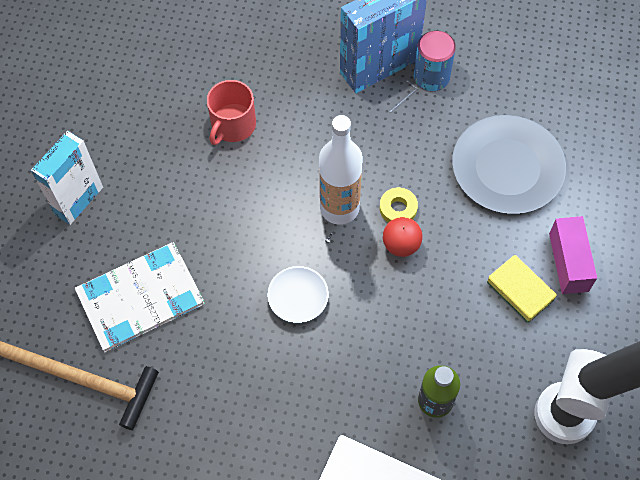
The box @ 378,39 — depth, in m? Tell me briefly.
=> I'd say 1.92 m.
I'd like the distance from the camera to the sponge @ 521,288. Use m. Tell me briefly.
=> Around 1.83 m.
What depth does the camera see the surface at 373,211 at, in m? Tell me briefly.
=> 1.93 m.
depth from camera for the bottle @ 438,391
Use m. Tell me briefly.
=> Looks like 1.66 m.
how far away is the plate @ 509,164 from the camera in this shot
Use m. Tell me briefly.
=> About 1.97 m.
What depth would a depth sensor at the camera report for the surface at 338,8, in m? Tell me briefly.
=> Roughly 2.14 m from the viewpoint.
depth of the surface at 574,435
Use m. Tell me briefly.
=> The surface at 574,435 sits about 1.71 m away.
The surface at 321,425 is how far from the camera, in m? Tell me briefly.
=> Its depth is about 1.75 m.
